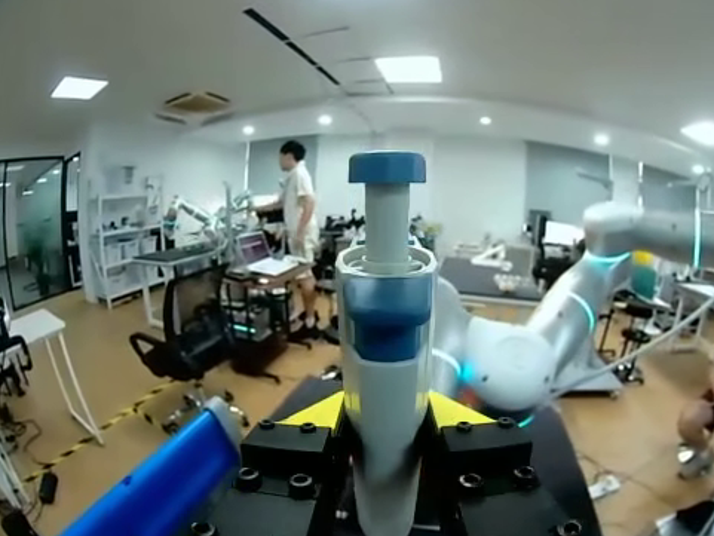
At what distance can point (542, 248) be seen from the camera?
4.295m

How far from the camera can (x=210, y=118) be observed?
13.361ft

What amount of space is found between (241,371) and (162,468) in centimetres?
221.5

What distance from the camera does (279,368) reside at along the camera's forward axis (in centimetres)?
229.3

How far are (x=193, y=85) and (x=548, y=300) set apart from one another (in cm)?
382.1

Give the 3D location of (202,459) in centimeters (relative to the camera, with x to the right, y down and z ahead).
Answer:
(-15.9, 18.8, 24.5)

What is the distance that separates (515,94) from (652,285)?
254.2 cm

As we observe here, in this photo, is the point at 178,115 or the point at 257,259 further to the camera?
the point at 178,115

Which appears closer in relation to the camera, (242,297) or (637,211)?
(637,211)

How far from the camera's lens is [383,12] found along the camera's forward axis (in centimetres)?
168.7

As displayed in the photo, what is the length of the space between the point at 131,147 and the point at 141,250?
5.136 feet

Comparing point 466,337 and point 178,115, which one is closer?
point 466,337

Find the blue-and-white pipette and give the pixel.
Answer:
(386, 322)

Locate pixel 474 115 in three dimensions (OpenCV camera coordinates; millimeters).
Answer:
(1542, -2085, 3692)

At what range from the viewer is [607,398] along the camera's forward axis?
1633 millimetres

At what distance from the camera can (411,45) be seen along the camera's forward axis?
2185mm

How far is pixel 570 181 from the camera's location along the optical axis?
4.410 meters

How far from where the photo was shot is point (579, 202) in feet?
14.525
